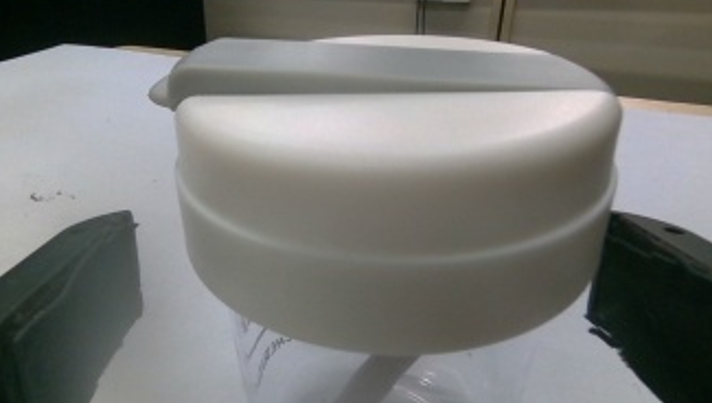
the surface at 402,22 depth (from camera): 60.8 inches.
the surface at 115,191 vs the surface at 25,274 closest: The surface at 25,274.
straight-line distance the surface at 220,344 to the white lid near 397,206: 6.0 inches.
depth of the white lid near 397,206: 2.3 inches.
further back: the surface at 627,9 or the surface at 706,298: The surface at 627,9.
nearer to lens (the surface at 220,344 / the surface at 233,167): The surface at 233,167.
